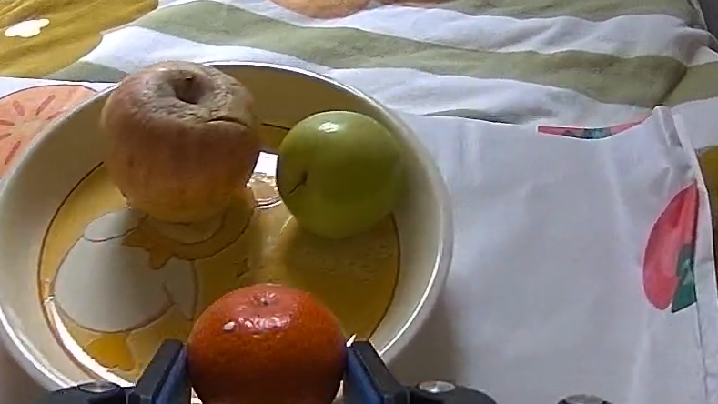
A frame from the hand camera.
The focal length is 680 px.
Operator: Moving straight at a fixed speed, which of the small orange mandarin seen at (265, 357) or the brownish apple would take the camera fewer seconds to touch?
(a) the small orange mandarin (b) the brownish apple
Robot: (a)
Operator: If the robot was trying to centre the brownish apple, did its aim overshoot to the left?
(a) no (b) yes
Robot: (a)
Operator: Packing a shelf left to right in the order shown in the photo, does the green fruit seen at (343, 174) go in after or before the brownish apple?
(a) before (b) after
Robot: (b)
Operator: Would the brownish apple need a longer hook than the small orange mandarin seen at (265, 357) to pull it in to the camera?
(a) no (b) yes
Robot: (b)
